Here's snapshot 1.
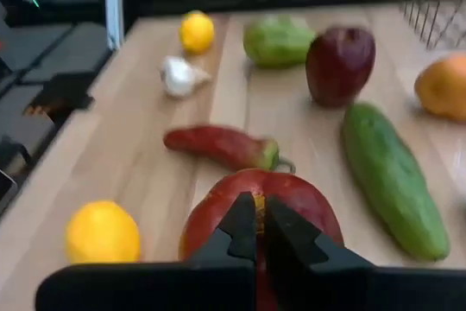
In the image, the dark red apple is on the right.
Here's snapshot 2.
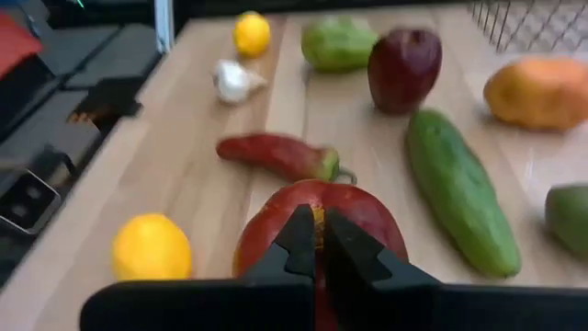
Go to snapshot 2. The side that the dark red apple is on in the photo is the right.
